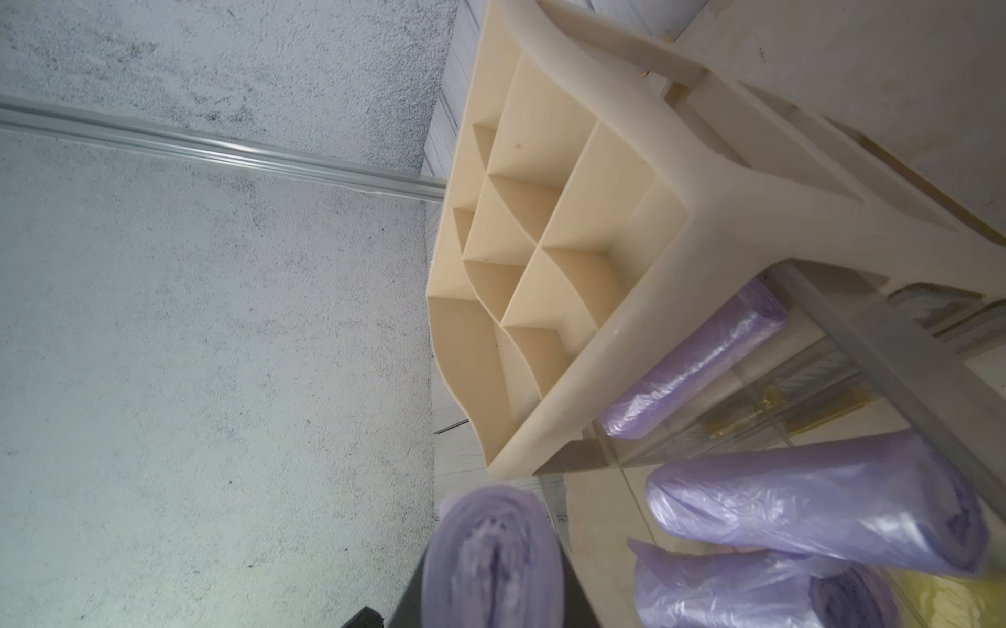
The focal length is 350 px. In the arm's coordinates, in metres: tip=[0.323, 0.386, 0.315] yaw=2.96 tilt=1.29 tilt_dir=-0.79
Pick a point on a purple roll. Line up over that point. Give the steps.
Purple roll: at (867, 500)
Spot straight below the gripper: (769, 494)
Offset right in the picture ≈ 0.028 m
Offset up in the picture ≈ 0.006 m
Picture right, in the arm's axes = (cos(yaw), sin(yaw)) = (cos(2.96), sin(2.96)) = (-0.984, 0.181)
Picture up, in the arm's axes = (-sin(yaw), cos(yaw)) = (-0.181, -0.984)
Move = offset right × picture right + offset up × picture up = 0.028 × (-0.984, 0.181) + 0.006 × (-0.181, -0.984) = (-0.029, -0.001) m
New position = tip + move = (0.323, 0.386) + (-0.029, -0.001) = (0.294, 0.385) m
Distance to move = √((-0.029)² + (-0.001)²) = 0.029 m
Lined up already (within 0.02 m)? 0.029 ≥ 0.02, so no
